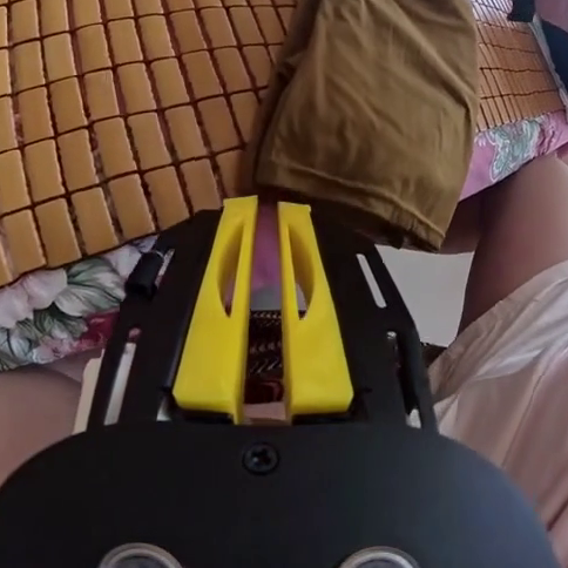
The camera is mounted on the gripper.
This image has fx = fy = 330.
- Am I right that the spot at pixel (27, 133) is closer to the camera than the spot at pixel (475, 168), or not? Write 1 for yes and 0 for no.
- 1
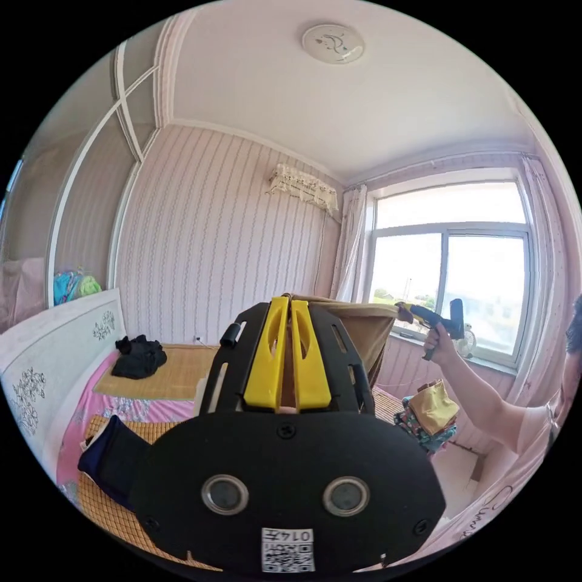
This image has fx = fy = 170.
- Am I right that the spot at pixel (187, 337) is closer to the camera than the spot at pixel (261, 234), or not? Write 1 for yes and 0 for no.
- 1
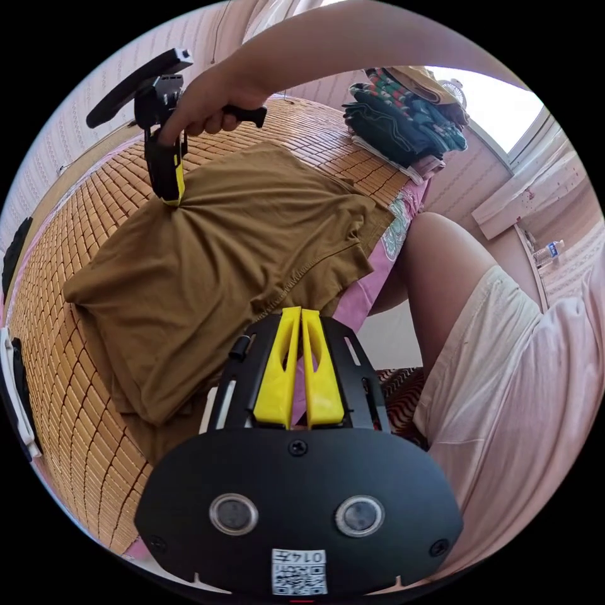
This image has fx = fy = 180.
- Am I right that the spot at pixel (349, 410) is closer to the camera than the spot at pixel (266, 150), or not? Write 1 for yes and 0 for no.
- 1
